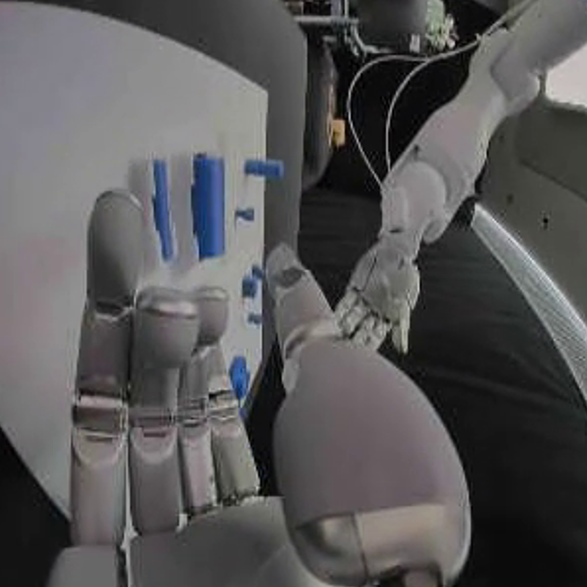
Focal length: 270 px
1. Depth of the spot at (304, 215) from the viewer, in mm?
around 2285 millimeters
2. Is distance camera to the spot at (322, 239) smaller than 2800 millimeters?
yes
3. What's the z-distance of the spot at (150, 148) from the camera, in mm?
around 145 millimeters
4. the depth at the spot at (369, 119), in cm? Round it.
around 268 centimeters
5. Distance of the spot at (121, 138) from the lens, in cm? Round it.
around 12 centimeters
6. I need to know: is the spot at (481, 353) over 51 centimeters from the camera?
yes
